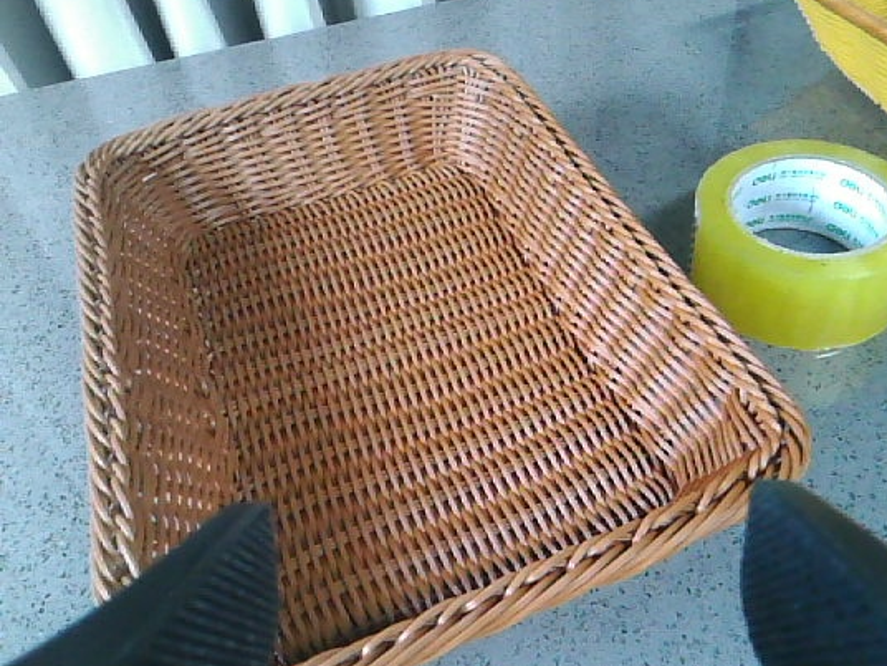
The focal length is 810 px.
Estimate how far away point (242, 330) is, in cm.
41.1
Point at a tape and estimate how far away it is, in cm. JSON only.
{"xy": [791, 299], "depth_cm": 38.0}
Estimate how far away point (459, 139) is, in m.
0.49
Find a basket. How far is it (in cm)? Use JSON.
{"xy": [381, 313], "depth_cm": 41.5}
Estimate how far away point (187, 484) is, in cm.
32.0
